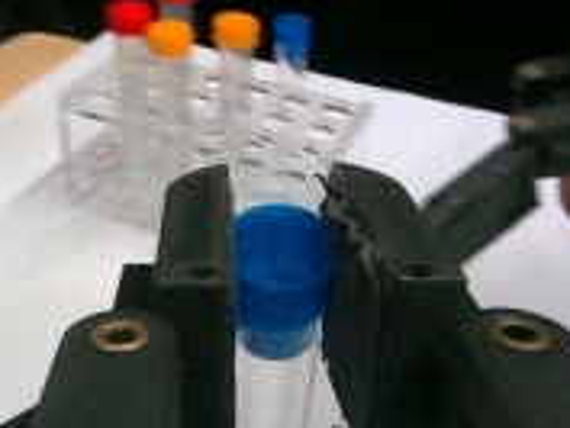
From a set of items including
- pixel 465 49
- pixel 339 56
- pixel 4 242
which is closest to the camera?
pixel 4 242

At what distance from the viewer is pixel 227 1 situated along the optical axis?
114.1cm

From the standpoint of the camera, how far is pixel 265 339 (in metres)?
0.09

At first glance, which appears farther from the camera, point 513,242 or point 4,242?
point 513,242

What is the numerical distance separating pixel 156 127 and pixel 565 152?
21.7cm

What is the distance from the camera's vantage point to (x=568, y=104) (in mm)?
208

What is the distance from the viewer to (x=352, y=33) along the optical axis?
105.2 centimetres

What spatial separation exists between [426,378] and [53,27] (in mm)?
1552

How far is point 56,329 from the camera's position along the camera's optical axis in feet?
1.09

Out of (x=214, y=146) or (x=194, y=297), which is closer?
(x=194, y=297)

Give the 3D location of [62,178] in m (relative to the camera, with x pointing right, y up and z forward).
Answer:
(-0.142, 0.023, 0.433)

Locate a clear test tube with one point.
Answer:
[272,423]

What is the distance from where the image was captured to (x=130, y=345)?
6.5cm

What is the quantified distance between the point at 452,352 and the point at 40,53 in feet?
2.00

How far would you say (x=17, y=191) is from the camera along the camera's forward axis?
16.48 inches

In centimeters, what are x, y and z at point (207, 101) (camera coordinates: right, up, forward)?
(-4.4, 6.2, 38.3)

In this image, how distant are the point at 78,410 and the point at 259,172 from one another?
1.021ft

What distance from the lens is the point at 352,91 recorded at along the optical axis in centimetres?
54.5

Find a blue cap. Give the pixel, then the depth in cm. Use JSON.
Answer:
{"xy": [281, 271], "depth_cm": 9.1}
